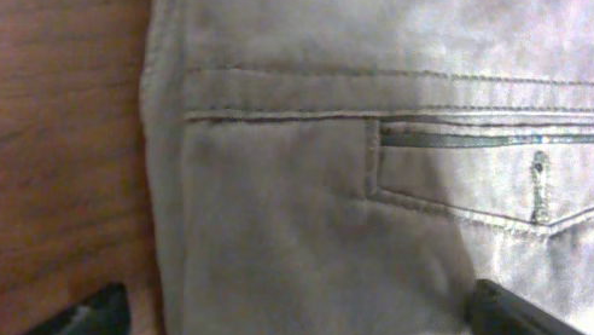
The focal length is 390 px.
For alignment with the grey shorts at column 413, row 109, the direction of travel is right.
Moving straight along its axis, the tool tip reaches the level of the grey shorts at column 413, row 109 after 3 cm.
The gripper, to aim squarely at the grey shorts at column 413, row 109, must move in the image up.
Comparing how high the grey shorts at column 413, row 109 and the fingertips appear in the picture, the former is higher.
